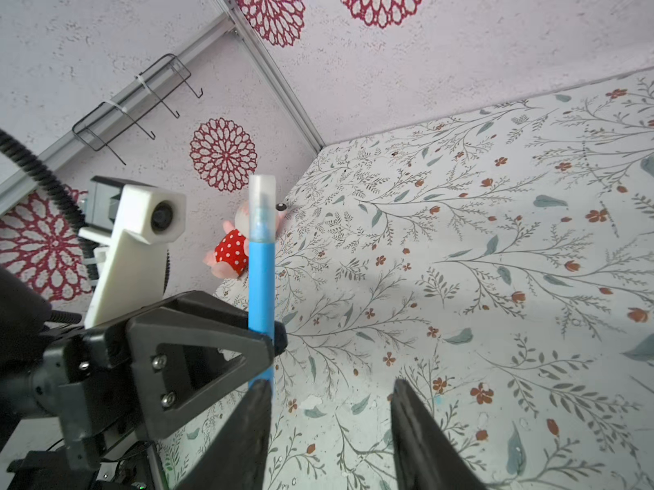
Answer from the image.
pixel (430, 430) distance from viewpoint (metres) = 0.070
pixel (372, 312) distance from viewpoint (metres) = 0.353
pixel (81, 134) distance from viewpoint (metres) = 0.500
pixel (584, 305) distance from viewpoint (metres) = 0.231
